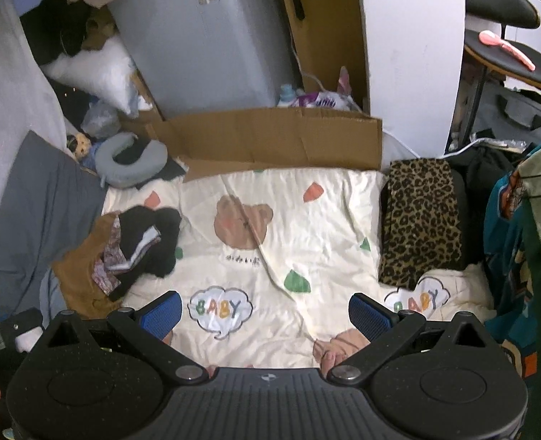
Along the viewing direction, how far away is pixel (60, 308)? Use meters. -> Somewhere near 0.631 metres.
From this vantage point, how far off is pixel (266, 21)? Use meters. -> 0.700 metres, roughly.
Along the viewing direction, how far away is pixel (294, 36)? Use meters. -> Roughly 0.796 metres from the viewpoint.
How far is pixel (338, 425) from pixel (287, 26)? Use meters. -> Best guess: 1.080 metres.
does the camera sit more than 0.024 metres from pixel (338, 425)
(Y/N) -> Y
